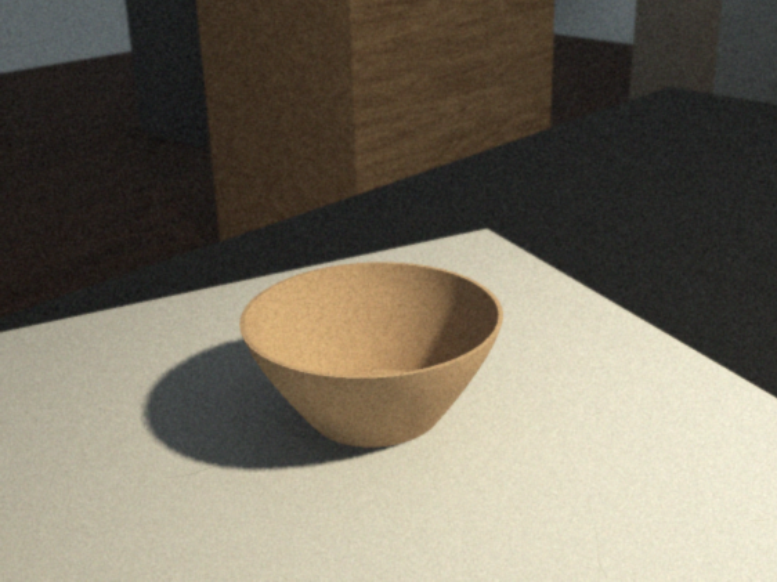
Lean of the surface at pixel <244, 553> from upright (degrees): 90°
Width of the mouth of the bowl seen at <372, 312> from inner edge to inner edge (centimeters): 12 centimetres
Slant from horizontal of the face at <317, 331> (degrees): 60°
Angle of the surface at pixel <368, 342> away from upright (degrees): 33°
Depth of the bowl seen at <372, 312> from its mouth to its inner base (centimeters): 5 centimetres
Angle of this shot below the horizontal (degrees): 25°
